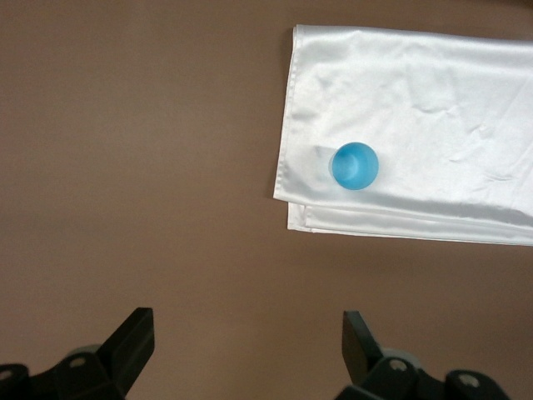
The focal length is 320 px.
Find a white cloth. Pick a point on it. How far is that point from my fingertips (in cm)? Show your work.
Where the fingertips would meet: at (248, 325), depth ≈ 16.4 cm
White cloth: at (416, 126), depth ≈ 57.6 cm
Ahead = object depth - fingertip depth = 57.6 - 16.4 = 41.2 cm
Right of the fingertips ≈ 27.5 cm
Down from the fingertips ≈ -20.1 cm
Total distance = √(ahead² + right² + down²) = √(41.2² + 27.5² + (-20.1)²) = 53.5 cm
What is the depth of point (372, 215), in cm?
58.9
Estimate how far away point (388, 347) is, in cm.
62.5
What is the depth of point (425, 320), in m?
0.618
